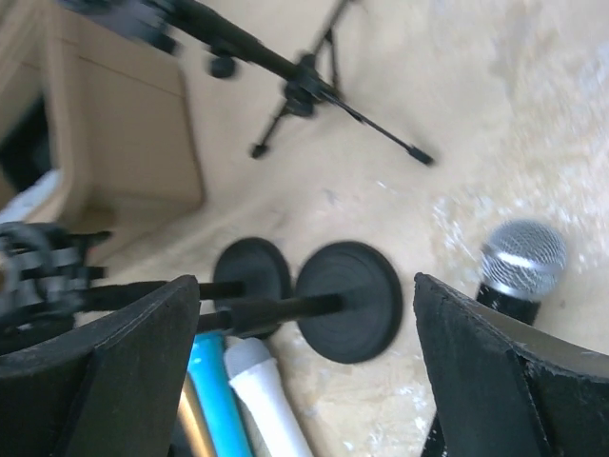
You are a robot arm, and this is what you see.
What's the as-the-crow-flies distance from the surface at x=133, y=434 to the surface at x=350, y=258?
A) 1.39m B) 0.82m C) 0.48m D) 0.28m
Answer: D
What's the as-the-crow-flies distance from the surface at x=479, y=323 to the surface at x=264, y=154?
A) 0.22m B) 0.13m C) 0.64m D) 0.38m
Answer: D
What's the as-the-crow-flies distance from the surface at x=410, y=83 to the surface at x=558, y=199?
A) 0.08m B) 0.15m
Answer: B
Which would the camera see as farther away: the surface at x=350, y=258 or the surface at x=479, y=323?
A) the surface at x=479, y=323 B) the surface at x=350, y=258
Answer: B
